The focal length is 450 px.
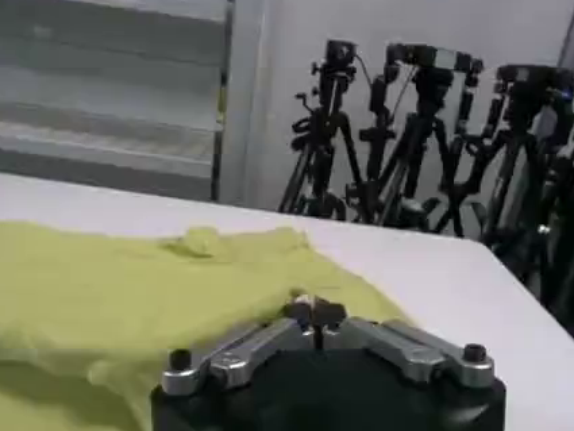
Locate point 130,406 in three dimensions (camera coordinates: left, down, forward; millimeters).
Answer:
(97, 118, 279)

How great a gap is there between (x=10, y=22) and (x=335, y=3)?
1.03 metres

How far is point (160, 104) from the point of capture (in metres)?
1.45

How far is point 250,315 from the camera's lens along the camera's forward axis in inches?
15.16

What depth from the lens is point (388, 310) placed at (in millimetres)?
423

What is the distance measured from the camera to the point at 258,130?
5.313 ft

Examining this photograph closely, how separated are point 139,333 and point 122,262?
0.13m

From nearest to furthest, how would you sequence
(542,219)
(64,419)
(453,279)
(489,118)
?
(64,419) → (453,279) → (542,219) → (489,118)

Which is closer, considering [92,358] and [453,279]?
[92,358]

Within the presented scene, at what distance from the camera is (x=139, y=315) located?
1.198 feet

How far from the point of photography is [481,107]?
1580mm

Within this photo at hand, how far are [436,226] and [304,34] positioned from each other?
796mm

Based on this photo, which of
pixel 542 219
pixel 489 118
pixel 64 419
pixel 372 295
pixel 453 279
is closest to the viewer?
pixel 64 419

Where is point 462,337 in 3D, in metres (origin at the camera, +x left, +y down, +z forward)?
(-0.164, 0.113, 0.409)

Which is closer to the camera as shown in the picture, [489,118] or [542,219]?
[542,219]

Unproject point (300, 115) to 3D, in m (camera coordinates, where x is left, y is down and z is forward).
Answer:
(-0.050, -0.359, 1.612)

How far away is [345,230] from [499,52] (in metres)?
1.29

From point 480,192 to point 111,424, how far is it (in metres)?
1.36

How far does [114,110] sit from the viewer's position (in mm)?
1461

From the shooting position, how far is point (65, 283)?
398 millimetres

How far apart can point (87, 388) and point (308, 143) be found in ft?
3.15

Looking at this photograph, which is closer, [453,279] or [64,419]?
[64,419]

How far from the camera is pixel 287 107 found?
160.8 cm
